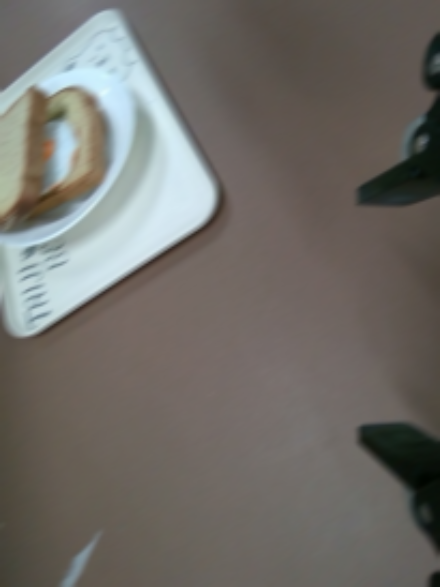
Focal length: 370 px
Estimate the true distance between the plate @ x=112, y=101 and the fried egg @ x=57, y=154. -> about 3.6 inches
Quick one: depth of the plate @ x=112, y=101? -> about 16.6 inches
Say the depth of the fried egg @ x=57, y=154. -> about 15.6 inches
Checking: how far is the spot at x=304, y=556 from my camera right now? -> about 9.5 inches
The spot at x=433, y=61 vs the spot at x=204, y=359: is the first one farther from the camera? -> no
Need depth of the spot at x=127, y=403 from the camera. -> about 12.7 inches
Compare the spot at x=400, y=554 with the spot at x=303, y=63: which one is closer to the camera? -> the spot at x=400, y=554
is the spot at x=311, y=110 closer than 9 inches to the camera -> no
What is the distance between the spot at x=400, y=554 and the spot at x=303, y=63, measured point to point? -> about 15.7 inches
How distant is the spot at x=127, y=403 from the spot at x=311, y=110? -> about 12.1 inches
